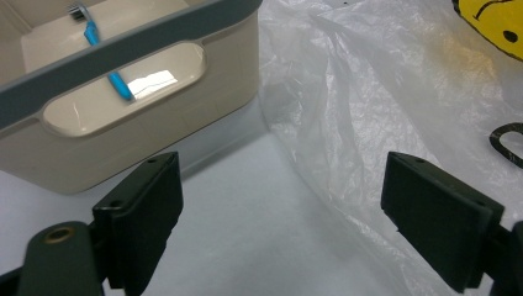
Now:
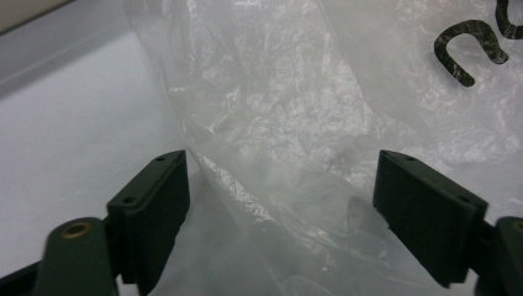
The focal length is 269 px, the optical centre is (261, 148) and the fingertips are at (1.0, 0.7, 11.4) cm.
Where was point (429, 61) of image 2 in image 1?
[488, 150]
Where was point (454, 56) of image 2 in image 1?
[507, 146]
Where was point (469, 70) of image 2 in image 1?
[522, 157]
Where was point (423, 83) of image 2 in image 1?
[487, 166]
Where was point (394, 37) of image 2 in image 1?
[458, 134]
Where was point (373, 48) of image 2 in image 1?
[443, 142]
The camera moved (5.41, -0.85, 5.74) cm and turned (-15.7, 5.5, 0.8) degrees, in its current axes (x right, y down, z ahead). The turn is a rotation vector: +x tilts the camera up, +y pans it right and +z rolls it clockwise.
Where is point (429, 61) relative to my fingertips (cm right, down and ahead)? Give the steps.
In image 1: (488, 150)
Lens distortion: small, but there's too little parallax to triangulate reliably
Depth ≈ 12.7 cm
Right of the camera ≈ 8.1 cm
Down from the camera ≈ -4.2 cm
From the fingertips = (right, down, depth) - fingertips = (8.1, -4.2, 12.7) - (1.0, 0.7, 11.4) = (7.1, -4.9, 1.3) cm
Between the fingers? no
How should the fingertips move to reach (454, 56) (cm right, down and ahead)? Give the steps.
In image 1: (507, 146)
Lens distortion: small, but there's too little parallax to triangulate reliably
Depth ≈ 12.8 cm
Right of the camera ≈ 9.3 cm
Down from the camera ≈ -4.5 cm
From the fingertips = (right, down, depth) - fingertips = (9.3, -4.5, 12.8) - (1.0, 0.7, 11.4) = (8.3, -5.2, 1.4) cm
Between the fingers? no
